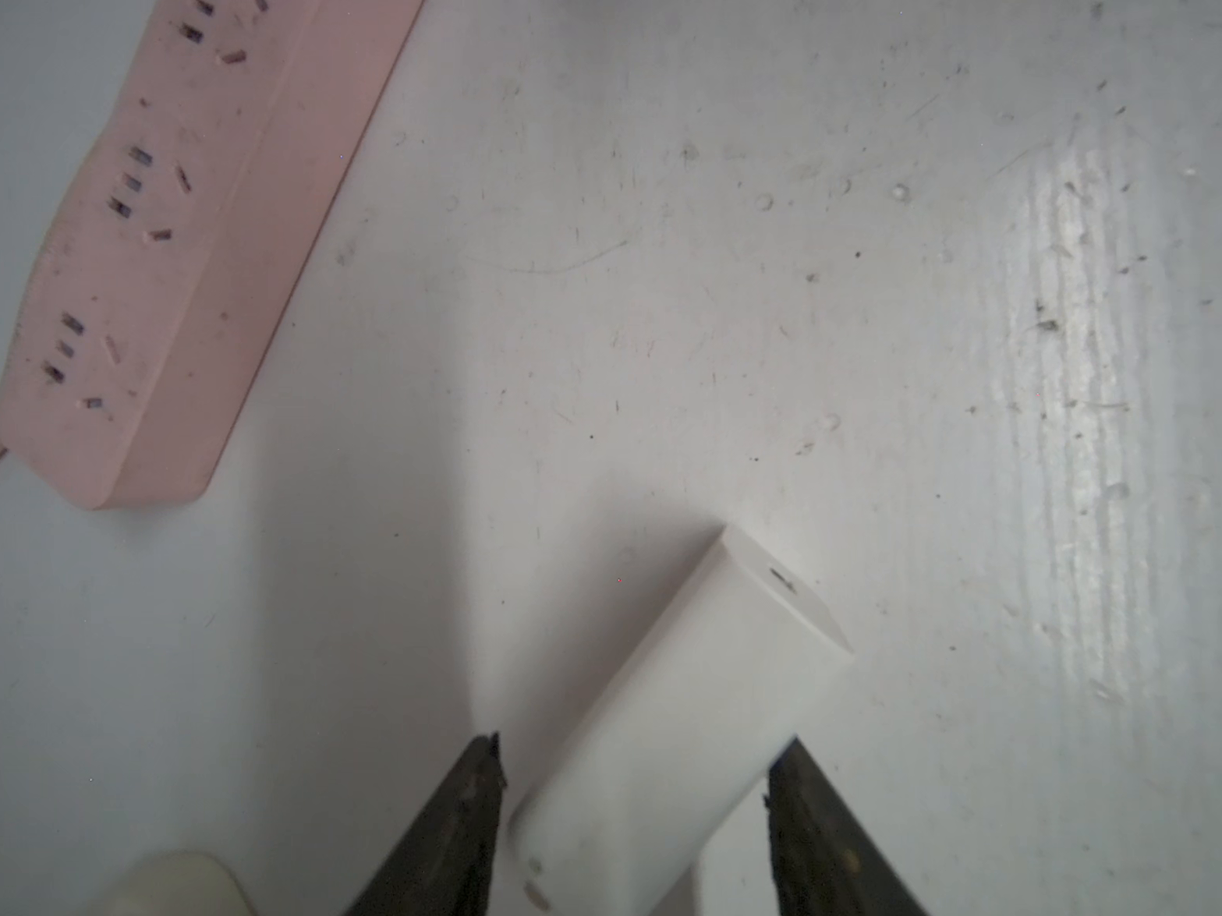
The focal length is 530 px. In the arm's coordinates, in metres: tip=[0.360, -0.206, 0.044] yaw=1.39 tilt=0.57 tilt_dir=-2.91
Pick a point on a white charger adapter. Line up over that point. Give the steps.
White charger adapter: pixel (698, 697)
Spot straight below the gripper: (625, 754)
Gap right in the picture ≈ 0.014 m
Gap up in the picture ≈ 0.014 m
Picture right, in the arm's axes = (cos(yaw), sin(yaw)) = (cos(1.39), sin(1.39)) = (0.180, 0.984)
Picture up, in the arm's axes = (-sin(yaw), cos(yaw)) = (-0.984, 0.180)
Move = gap right * picture right + gap up * picture up = 0.014 * (0.180, 0.984) + 0.014 * (-0.984, 0.180) = (-0.011, 0.016) m
Goal = tip + move = (0.360, -0.206) + (-0.011, 0.016) = (0.349, -0.190) m
Distance to move = sqrt((-0.011)^2 + 0.016^2) = 0.019 m
Lined up already (within 0.02 m)? 0.019 < 0.02, so yes
